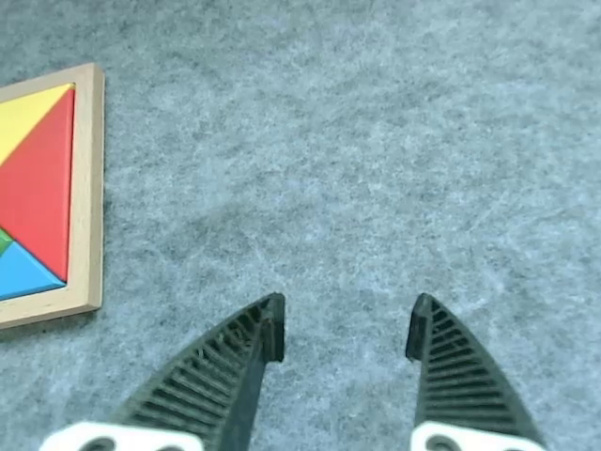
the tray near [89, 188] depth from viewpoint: 18.0 centimetres
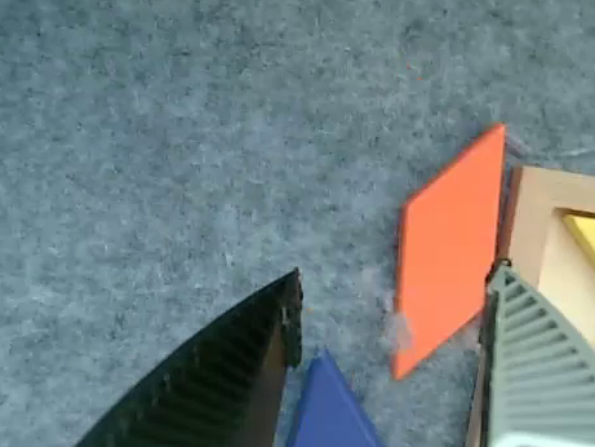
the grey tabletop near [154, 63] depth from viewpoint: 16.2 centimetres
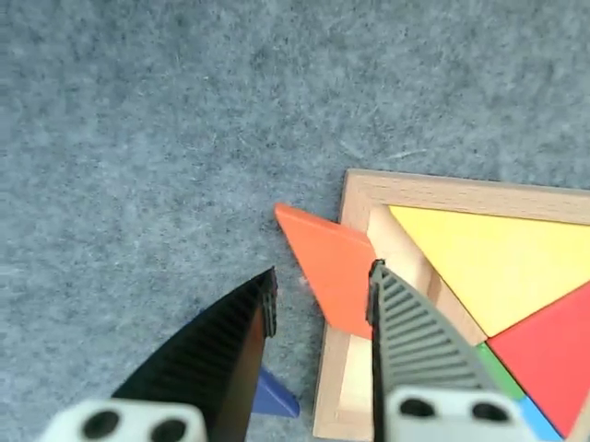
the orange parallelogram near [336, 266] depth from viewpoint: 15.1 centimetres
